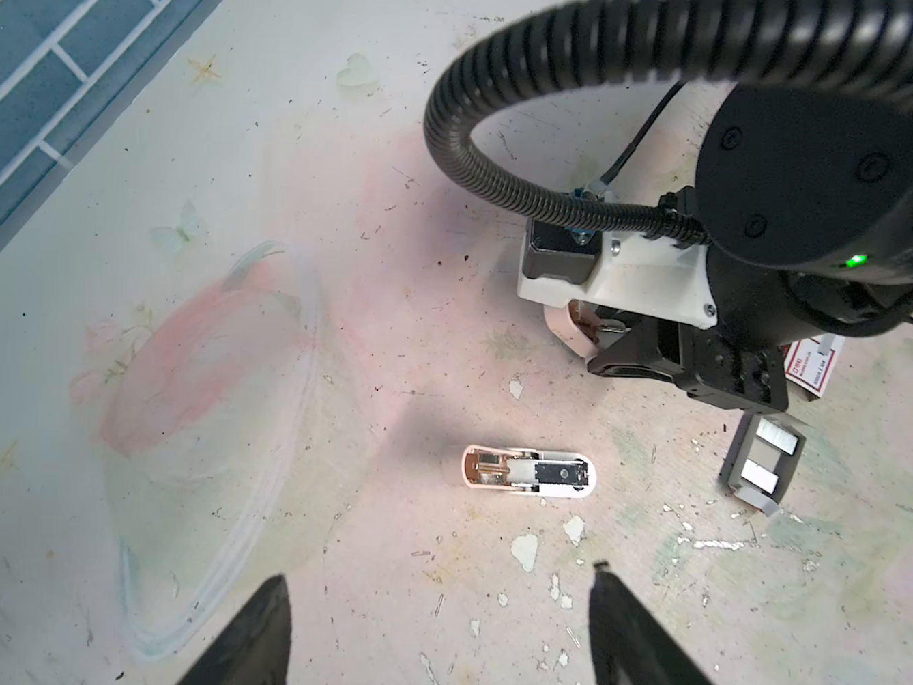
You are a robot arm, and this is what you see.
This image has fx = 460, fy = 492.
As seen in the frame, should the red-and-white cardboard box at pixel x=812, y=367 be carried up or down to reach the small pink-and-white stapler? down
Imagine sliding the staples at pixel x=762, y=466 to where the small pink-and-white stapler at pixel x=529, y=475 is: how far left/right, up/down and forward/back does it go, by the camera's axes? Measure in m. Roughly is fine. left: 0.16, down: 0.00, back: 0.01
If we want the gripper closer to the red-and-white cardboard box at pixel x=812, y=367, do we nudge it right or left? right
